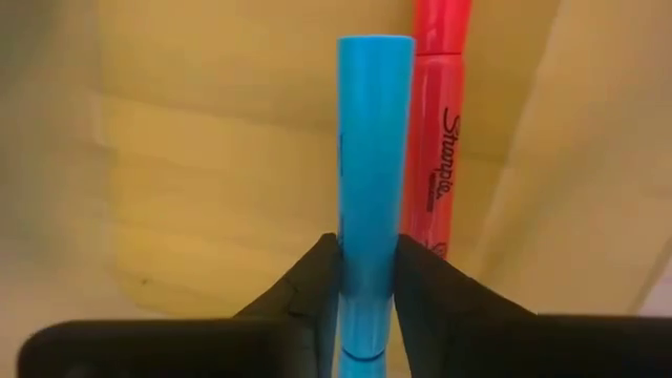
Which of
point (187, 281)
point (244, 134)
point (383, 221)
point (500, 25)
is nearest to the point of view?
point (383, 221)

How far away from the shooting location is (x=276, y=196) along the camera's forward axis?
145 mm

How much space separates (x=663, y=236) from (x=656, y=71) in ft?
0.203

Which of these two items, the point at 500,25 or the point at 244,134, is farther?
the point at 244,134

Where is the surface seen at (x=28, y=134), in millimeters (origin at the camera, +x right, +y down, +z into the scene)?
(-138, -26, 153)

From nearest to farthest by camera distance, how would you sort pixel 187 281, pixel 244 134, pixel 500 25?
pixel 500 25 < pixel 244 134 < pixel 187 281

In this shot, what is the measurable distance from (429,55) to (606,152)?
0.075 metres

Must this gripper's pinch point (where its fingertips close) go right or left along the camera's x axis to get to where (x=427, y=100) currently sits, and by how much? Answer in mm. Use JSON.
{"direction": "right", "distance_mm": 20}

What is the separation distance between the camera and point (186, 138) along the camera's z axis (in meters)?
0.143

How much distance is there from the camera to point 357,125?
0.083 metres

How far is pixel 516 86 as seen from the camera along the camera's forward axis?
0.119 metres

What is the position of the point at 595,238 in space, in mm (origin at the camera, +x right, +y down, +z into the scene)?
(103, 19, 131)

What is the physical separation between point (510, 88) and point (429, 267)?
7.8 centimetres

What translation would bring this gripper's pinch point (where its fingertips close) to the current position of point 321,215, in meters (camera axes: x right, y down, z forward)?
(-0.015, -0.008, 0.036)

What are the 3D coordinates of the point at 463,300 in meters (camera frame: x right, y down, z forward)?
(0.025, 0.021, 0.065)

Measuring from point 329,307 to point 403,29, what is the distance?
0.096 meters

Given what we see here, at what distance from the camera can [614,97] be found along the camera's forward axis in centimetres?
11.4

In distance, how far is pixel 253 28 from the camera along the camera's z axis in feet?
0.409

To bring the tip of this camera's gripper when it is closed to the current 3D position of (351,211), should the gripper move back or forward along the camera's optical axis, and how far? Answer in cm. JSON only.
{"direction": "back", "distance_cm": 1.8}

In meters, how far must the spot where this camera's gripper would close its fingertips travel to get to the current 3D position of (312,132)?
0.052

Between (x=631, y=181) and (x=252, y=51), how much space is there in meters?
0.148

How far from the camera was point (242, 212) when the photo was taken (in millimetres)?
150

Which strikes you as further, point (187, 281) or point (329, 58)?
point (187, 281)

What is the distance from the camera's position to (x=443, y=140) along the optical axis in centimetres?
11.1

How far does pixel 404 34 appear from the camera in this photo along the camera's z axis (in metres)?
0.117

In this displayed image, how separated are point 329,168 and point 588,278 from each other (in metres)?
0.115
